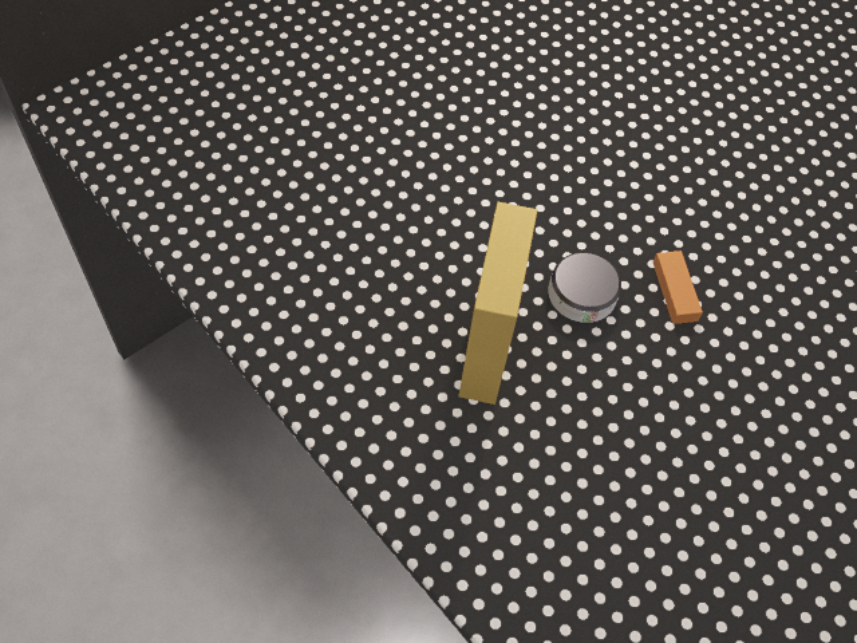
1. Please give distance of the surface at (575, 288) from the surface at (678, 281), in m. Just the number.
0.134
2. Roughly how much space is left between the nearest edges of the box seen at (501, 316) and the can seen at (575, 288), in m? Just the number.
0.045
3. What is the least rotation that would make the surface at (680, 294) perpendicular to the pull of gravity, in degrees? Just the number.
0
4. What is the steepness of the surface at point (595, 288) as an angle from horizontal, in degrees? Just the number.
0
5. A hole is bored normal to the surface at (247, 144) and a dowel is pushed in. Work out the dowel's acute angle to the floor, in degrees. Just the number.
90
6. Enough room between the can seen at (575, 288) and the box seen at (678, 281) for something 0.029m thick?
yes
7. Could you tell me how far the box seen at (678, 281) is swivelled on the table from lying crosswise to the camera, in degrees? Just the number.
81
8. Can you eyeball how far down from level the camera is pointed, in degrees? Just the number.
59
